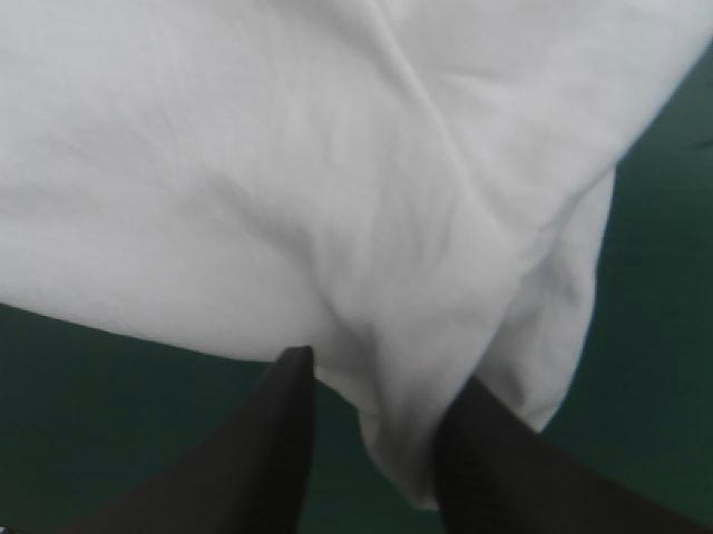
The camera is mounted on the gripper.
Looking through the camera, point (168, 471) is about 75 millimeters away.
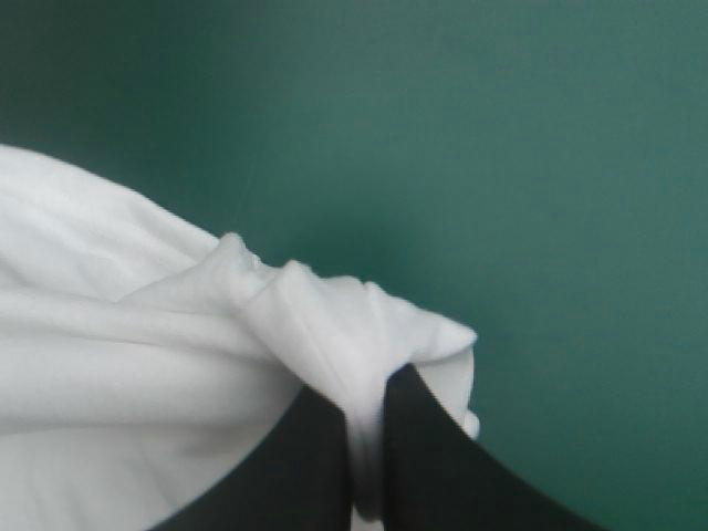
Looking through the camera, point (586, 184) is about 201 millimeters away.
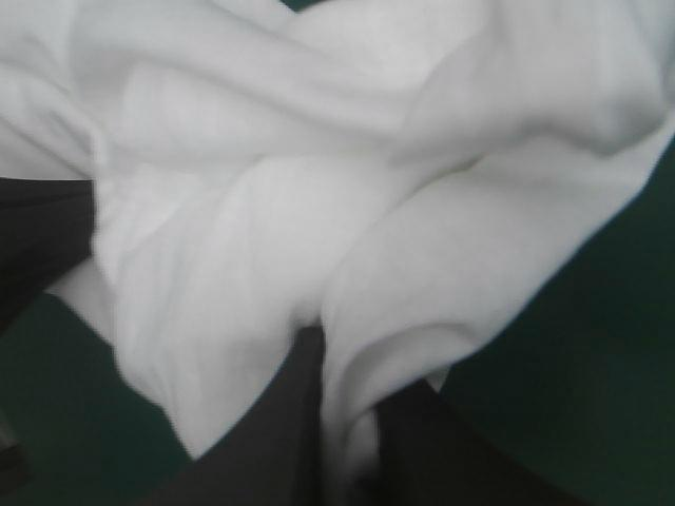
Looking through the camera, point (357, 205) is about 125 millimeters away.
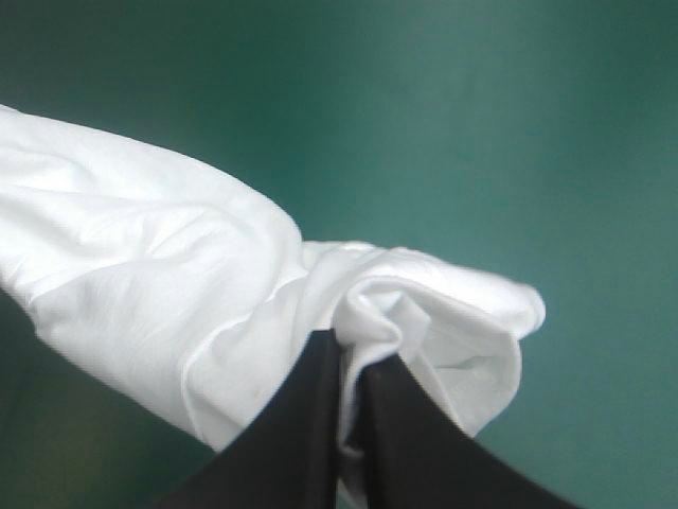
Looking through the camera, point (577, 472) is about 381 millimeters away.
